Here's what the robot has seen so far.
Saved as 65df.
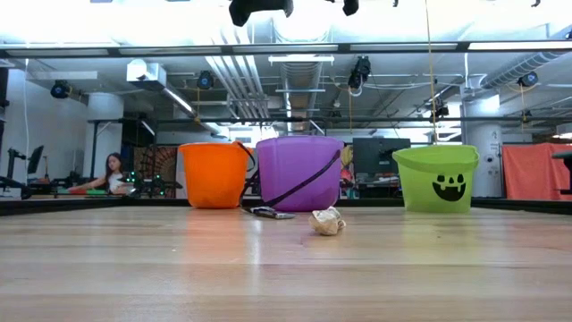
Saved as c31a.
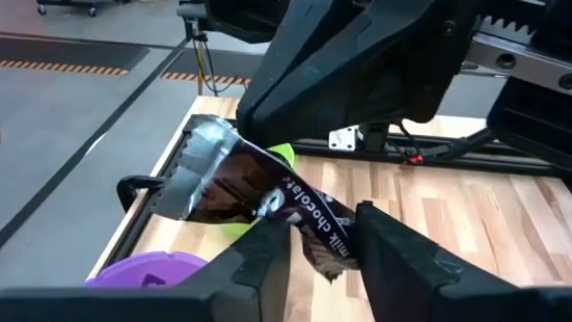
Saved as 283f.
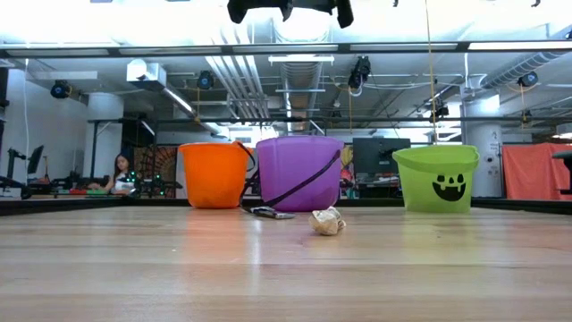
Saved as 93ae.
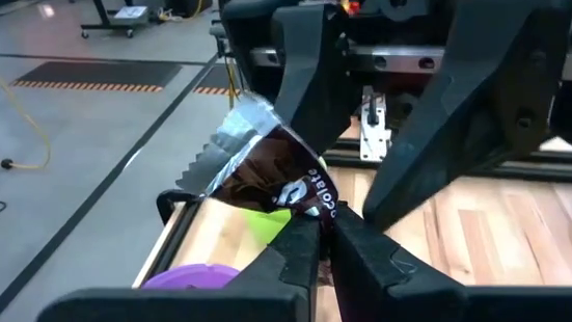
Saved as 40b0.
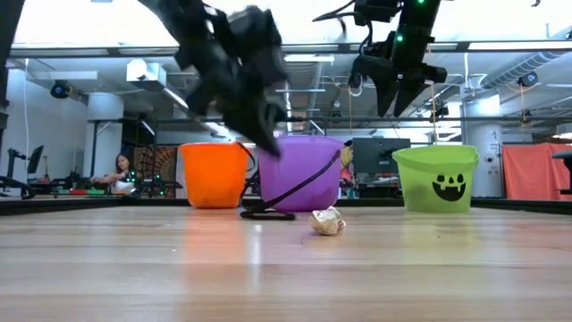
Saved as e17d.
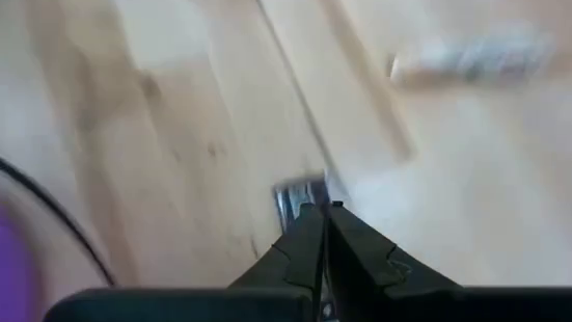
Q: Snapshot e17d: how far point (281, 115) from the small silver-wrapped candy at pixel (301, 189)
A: Approximately 0.042 metres.
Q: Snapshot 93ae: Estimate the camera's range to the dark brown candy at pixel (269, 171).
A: That's 0.088 metres.
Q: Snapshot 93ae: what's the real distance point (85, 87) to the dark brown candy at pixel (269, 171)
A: About 3.387 metres.
